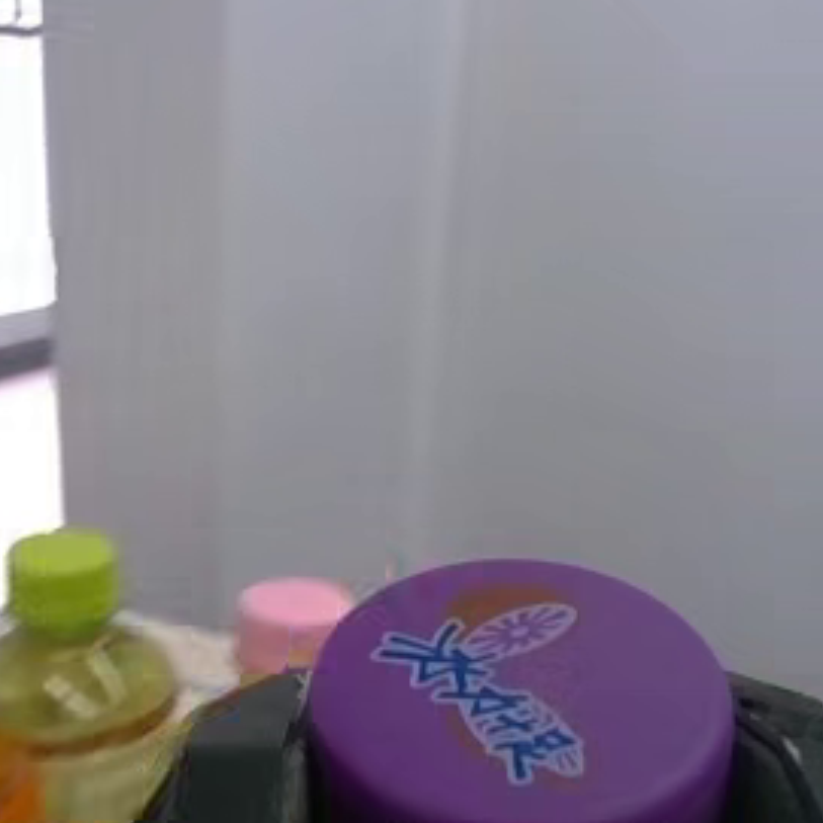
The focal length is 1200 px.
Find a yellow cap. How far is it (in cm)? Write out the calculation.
Position in the image: (65, 590)
Edges: (10, 580), (116, 580)
Apparent size = 116 − 10 = 106 px
Physical size ≈ 2.9 cm
Depth = focal length × physical size ÷ apparent size = 1200 × 2.9 ÷ 106 = 32.8 cm
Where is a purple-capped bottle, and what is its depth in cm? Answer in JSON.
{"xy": [523, 727], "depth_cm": 8.1}
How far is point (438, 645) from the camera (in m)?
0.09
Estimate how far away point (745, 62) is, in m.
0.85
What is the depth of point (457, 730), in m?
0.08
